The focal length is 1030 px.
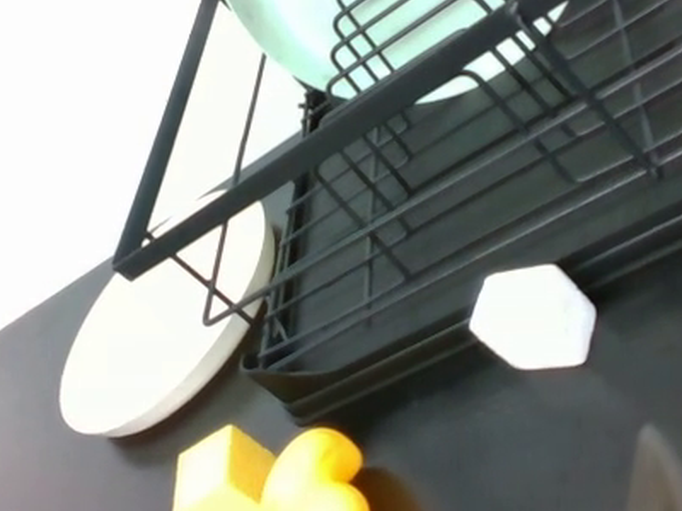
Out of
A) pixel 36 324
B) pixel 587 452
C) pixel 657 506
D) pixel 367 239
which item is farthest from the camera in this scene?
pixel 36 324

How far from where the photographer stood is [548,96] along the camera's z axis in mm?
540

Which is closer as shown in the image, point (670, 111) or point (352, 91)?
point (670, 111)

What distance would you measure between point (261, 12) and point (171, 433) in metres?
0.247

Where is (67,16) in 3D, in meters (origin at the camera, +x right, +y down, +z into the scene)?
(-0.194, -0.170, 0.722)

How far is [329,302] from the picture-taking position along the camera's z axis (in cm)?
54.9

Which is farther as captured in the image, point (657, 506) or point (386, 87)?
point (386, 87)

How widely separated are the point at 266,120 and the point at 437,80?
382 millimetres

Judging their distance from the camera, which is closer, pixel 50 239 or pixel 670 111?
pixel 670 111

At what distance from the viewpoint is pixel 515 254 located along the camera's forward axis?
1.575 ft

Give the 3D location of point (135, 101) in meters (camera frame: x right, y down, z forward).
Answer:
(-0.155, -0.116, 0.770)

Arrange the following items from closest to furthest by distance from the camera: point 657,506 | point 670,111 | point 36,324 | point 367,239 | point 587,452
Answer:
point 657,506, point 587,452, point 670,111, point 367,239, point 36,324

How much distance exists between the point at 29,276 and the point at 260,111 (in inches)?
10.71

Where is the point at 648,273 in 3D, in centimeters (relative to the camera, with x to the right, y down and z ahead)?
(13.0, 0.7, 44.5)

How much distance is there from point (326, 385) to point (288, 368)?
2.6 cm

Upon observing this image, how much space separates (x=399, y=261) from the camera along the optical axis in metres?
0.535

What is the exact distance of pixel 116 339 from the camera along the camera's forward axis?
698 mm

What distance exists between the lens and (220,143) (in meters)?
0.790

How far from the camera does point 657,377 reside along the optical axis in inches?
16.06

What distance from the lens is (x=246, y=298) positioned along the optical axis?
21.78 inches

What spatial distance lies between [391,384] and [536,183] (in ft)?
0.394

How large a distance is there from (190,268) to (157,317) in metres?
0.167

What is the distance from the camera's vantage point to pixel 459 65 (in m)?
0.396
